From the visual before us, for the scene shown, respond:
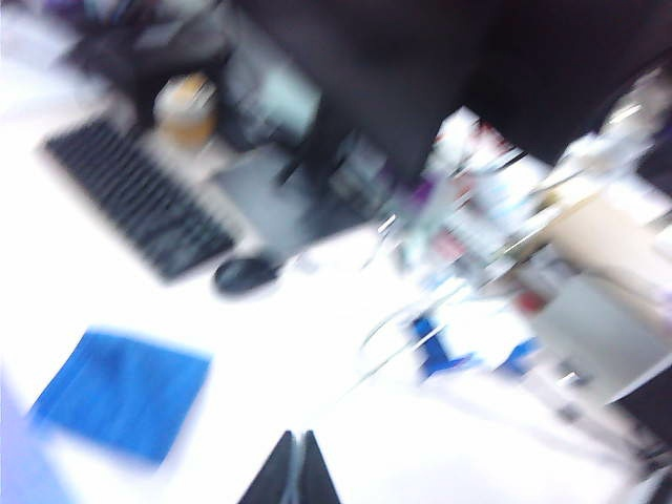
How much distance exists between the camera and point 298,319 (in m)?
0.691

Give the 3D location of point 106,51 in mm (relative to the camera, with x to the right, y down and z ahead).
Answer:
(-400, -337, 816)

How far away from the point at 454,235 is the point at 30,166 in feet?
2.320

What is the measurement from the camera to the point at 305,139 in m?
0.888

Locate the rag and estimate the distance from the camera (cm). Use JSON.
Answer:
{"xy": [121, 394], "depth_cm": 54.7}

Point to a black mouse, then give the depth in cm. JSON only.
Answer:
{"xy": [244, 275], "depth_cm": 68.3}

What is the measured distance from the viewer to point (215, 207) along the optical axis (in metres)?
0.803

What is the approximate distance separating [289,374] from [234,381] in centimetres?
7.1

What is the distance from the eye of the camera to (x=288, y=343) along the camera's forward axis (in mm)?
662

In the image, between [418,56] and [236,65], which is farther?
[236,65]

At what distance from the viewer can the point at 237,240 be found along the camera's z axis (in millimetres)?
741

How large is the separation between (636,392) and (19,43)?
1.284 metres

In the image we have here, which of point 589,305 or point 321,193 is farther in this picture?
point 321,193

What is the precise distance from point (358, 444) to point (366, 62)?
44.8 centimetres

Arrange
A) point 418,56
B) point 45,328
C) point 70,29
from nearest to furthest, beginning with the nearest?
point 418,56 → point 45,328 → point 70,29

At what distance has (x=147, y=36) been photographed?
0.871 m

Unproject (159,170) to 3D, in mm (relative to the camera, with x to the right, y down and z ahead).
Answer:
(-297, -130, 779)

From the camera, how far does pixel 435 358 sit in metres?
0.668

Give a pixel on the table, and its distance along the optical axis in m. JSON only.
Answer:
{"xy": [452, 452], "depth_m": 0.605}

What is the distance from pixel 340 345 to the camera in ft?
2.218
